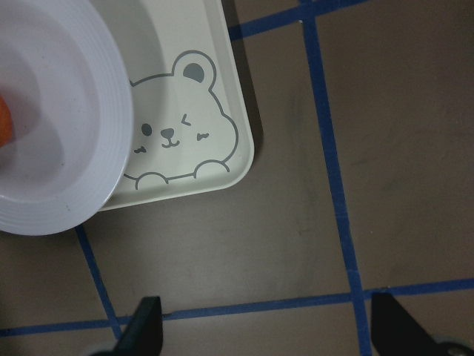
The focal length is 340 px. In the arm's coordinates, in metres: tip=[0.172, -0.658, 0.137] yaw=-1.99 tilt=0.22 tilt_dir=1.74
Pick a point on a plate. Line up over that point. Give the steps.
Plate: at (64, 87)
Where the gripper would land: (282, 213)
Error right in the image ≈ -0.184 m
Error up in the image ≈ 0.106 m
Image right, in the arm's axes = (cos(yaw), sin(yaw)) = (cos(-1.99), sin(-1.99)) = (-0.407, -0.913)
Image up, in the arm's axes = (-sin(yaw), cos(yaw)) = (0.913, -0.407)
Move = error right × image right + error up × image up = -0.184 × (-0.407, -0.913) + 0.106 × (0.913, -0.407) = (0.172, 0.125) m
Goal = tip + move = (0.172, -0.658) + (0.172, 0.125) = (0.344, -0.533) m
Distance to move = √(0.172² + 0.125²) = 0.213 m
Already lined up (within 0.02 m)? 0.213 ≥ 0.02, so no
